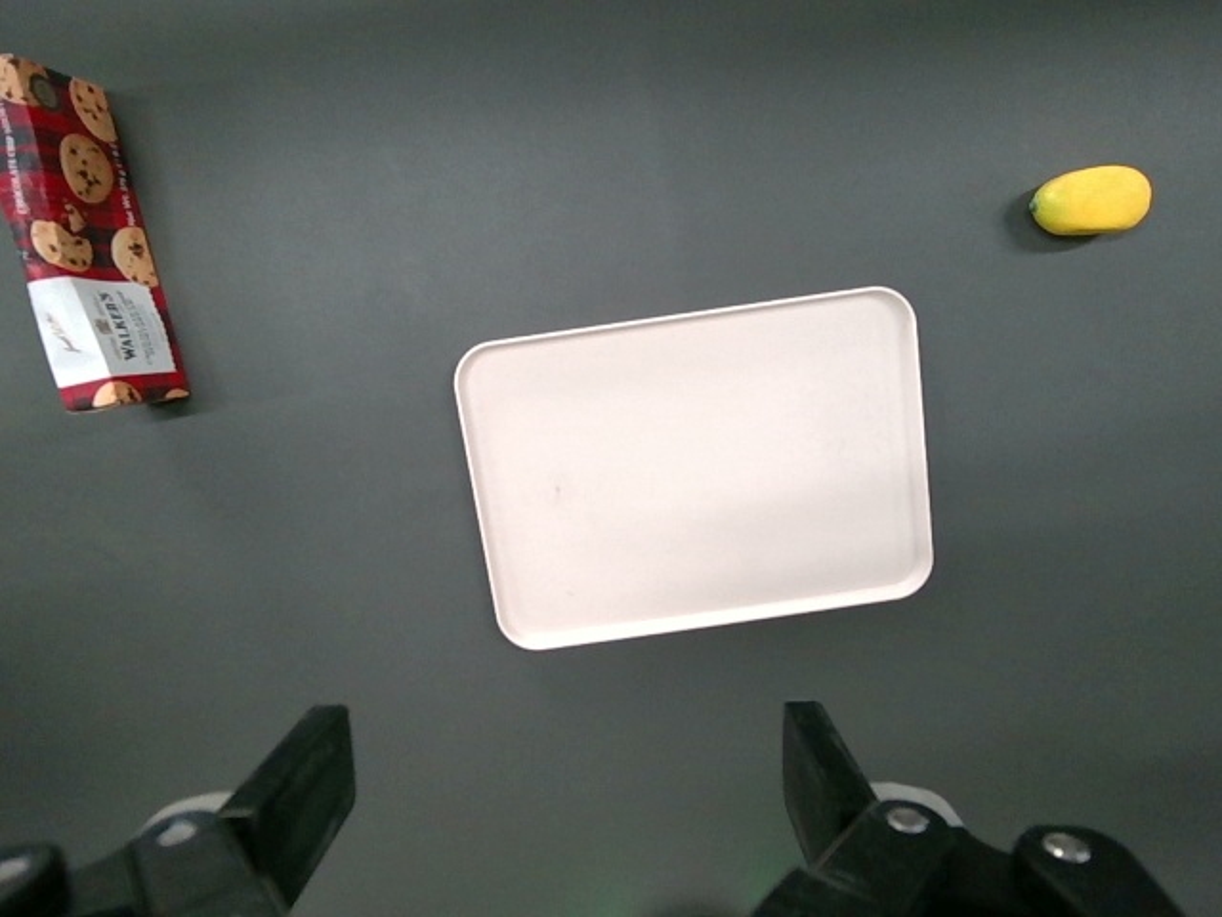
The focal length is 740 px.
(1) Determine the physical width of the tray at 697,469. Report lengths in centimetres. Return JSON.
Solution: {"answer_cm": 25.2}
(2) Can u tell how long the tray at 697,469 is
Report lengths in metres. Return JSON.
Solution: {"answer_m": 0.362}
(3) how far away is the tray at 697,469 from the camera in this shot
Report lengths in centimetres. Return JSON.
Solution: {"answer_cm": 59.4}
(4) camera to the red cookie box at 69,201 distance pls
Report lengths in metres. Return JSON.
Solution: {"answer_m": 0.505}
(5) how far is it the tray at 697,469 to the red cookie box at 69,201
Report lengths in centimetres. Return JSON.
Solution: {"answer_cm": 48.5}
